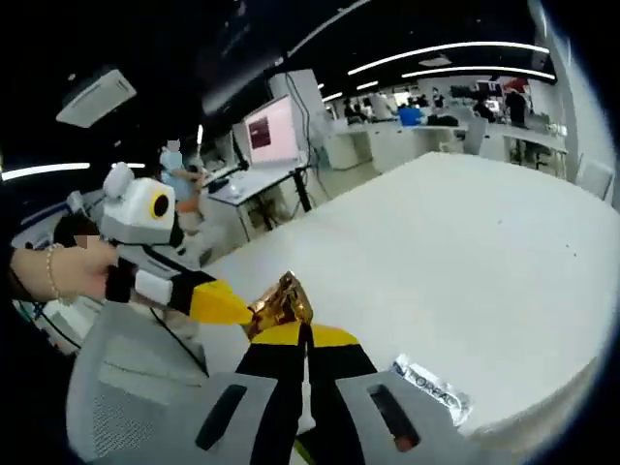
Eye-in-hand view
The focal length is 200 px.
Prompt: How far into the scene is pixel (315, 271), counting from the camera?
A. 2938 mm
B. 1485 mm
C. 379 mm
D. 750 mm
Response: C.

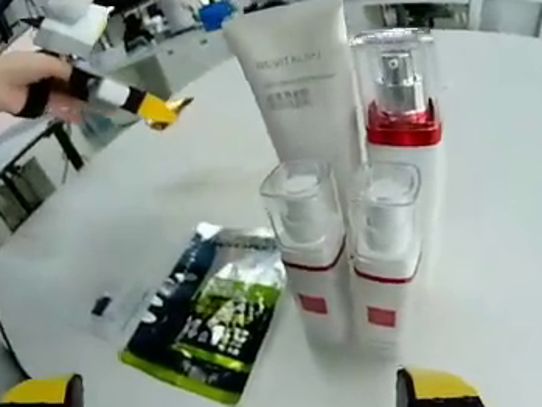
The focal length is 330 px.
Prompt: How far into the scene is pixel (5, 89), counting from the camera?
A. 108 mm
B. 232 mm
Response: B.

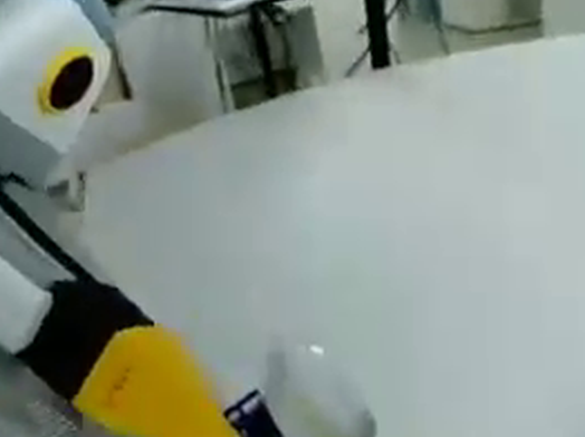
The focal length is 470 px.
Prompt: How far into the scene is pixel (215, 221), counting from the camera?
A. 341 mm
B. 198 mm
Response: A.

